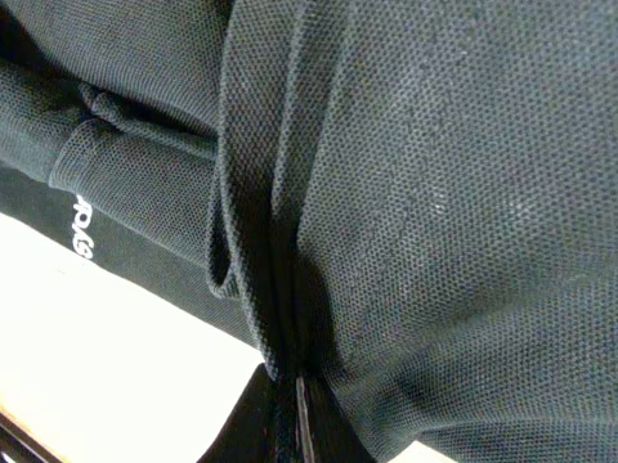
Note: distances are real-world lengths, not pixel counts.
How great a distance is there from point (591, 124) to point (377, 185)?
0.109ft

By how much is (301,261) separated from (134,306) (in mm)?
123

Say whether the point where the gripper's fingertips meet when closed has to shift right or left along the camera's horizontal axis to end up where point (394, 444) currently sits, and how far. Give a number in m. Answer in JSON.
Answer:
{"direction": "right", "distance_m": 0.026}

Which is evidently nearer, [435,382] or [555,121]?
[555,121]

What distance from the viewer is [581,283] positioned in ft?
0.24

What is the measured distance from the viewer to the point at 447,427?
3.92 inches

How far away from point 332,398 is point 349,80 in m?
0.06

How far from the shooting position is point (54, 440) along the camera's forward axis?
28.2 cm

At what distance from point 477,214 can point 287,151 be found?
3.6 centimetres

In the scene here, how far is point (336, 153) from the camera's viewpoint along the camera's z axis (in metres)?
0.08

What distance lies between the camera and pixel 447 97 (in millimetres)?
69

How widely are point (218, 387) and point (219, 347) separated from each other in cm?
2.2

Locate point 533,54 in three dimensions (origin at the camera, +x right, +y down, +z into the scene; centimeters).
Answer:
(3.3, -2.6, 6.3)

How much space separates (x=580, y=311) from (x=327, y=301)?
1.78 inches

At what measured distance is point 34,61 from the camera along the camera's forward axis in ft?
0.36

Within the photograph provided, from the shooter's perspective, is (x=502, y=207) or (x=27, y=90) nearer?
(x=502, y=207)

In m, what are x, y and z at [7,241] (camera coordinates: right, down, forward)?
(-0.162, 0.005, 0.213)

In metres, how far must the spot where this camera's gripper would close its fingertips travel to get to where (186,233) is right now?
0.04

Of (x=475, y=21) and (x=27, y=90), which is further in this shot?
(x=27, y=90)

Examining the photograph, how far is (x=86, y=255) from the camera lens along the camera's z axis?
6.79 inches

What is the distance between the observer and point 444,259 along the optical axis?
76 mm

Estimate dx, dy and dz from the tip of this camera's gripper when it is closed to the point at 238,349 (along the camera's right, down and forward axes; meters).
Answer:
(-0.022, 0.011, 0.067)

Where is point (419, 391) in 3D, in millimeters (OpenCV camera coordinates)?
(24, 35, 92)

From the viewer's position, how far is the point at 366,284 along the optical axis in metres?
0.08

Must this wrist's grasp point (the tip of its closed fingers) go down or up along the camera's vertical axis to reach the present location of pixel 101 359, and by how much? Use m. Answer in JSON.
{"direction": "down", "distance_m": 0.033}
